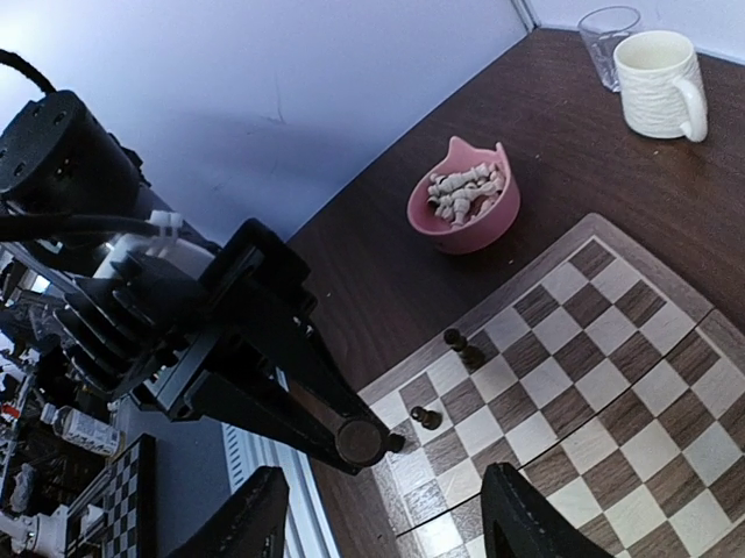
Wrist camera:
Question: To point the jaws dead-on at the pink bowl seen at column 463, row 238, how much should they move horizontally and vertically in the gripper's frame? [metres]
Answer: It's 0.084 metres right and 0.036 metres down.

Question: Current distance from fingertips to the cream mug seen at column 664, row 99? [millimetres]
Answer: It measures 409 millimetres.

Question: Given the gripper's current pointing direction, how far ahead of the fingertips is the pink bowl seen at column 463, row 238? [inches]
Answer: It's 12.3 inches.

